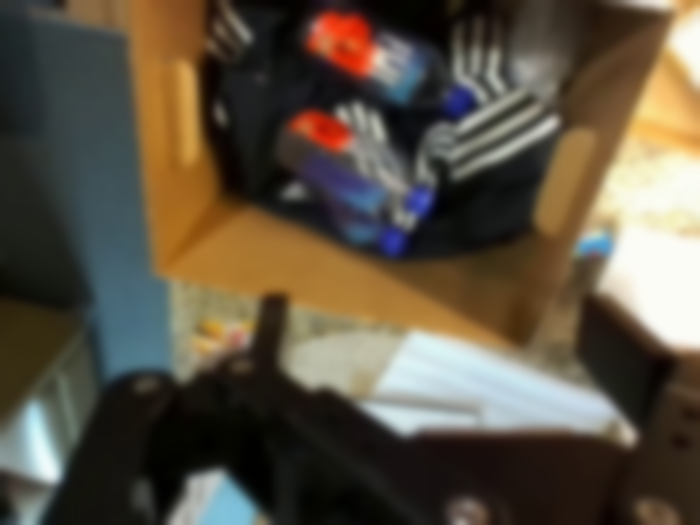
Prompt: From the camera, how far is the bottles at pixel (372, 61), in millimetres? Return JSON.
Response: {"estimate_mm": 505}

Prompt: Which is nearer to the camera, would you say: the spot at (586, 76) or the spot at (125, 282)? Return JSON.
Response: {"estimate": "spot at (586, 76)"}

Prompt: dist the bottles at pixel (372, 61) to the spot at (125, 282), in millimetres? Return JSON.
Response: {"estimate_mm": 1840}

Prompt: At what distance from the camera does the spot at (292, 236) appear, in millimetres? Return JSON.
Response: {"estimate_mm": 650}

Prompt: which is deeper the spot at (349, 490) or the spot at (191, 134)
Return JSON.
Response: {"estimate": "spot at (191, 134)"}

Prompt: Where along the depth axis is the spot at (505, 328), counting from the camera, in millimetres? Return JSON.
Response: {"estimate_mm": 565}

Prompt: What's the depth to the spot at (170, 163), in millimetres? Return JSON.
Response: {"estimate_mm": 534}

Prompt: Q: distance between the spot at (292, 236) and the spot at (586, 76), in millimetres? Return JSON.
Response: {"estimate_mm": 355}

